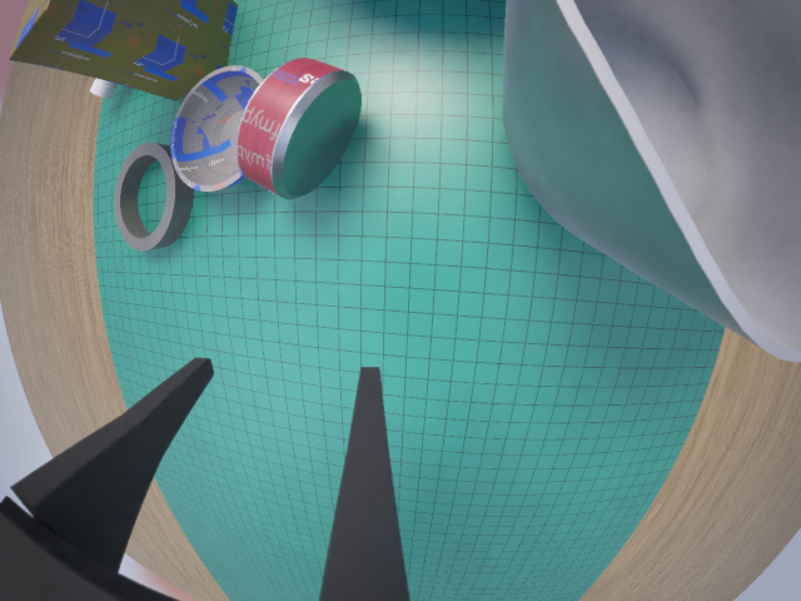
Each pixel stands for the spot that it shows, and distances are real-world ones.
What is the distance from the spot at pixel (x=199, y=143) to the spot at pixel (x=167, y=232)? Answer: 8 cm
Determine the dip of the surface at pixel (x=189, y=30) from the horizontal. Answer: 90 degrees
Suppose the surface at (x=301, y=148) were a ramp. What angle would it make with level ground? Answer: 90 degrees
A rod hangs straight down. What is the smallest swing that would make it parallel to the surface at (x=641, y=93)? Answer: 90 degrees
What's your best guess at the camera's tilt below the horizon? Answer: 74 degrees
